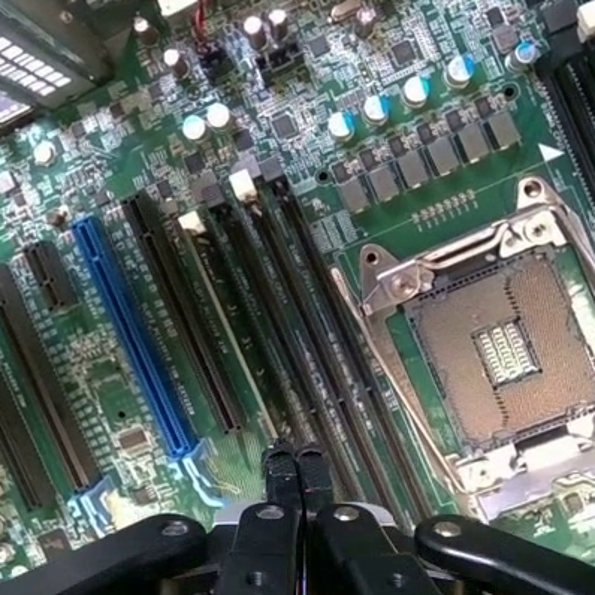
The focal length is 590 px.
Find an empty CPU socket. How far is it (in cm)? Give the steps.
Position in the image: (512, 355)
Endpoints: (473, 272), (540, 429)
Apparent span = √((540 − 473)² + (429 − 272)²) = 171 px
Actual span ≈ 5.7 cm
Depth = focal length × actual span / apparent span = 590 × 5.7 / 171 = 19.7 cm
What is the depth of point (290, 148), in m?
0.203
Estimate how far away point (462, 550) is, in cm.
9.6
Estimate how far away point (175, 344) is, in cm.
21.4
